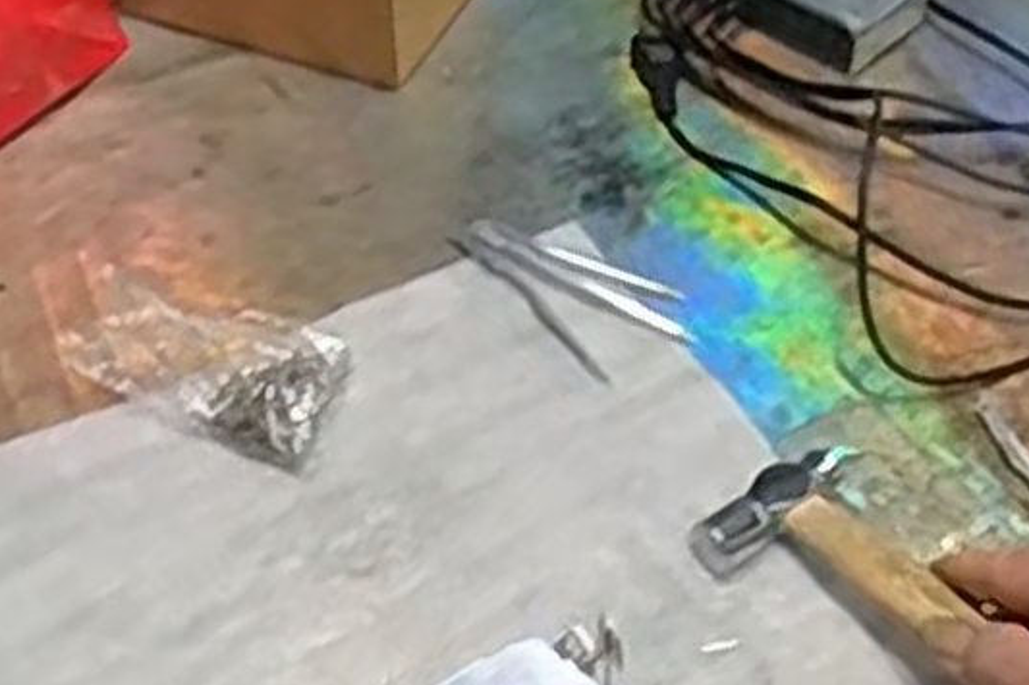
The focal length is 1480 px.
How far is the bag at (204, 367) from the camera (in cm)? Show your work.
Edge pixels: (62, 331), (323, 422)
Actual size ≈ 10.3 cm
Apparent size = √((323 - 62)² + (422 - 331)²) = 276 px
Depth = focal length × actual size / apparent size = 1480 × 10.3 / 276 = 55.2 cm
